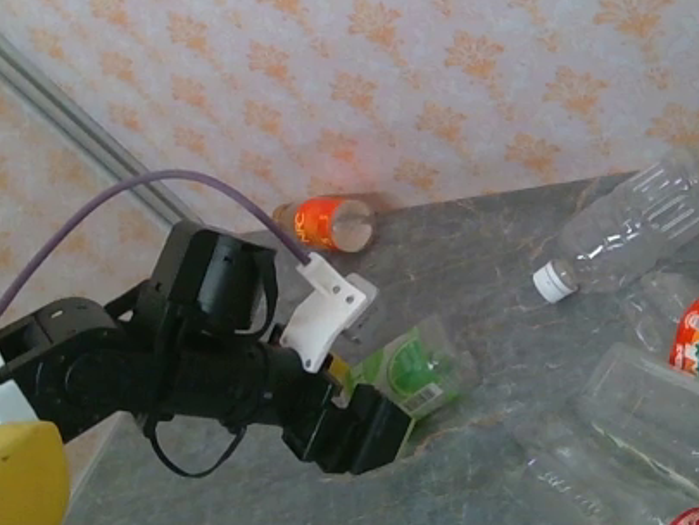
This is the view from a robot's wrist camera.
<question>How far into the scene is point (542, 94), counting from the camera? Use a full sentence.</question>
<answer>From where the picture was taken, point (542, 94) is about 0.576 m away.</answer>
<question>Report the point-to-point distance between point (399, 156) and point (83, 201). Use a full sentence.</question>
<answer>From point (399, 156) to point (83, 201) it is 0.460 m.</answer>
<question>Range to point (387, 239)? Use a full sentence.</question>
<answer>The distance between the lens and point (387, 239) is 0.759 m.</answer>
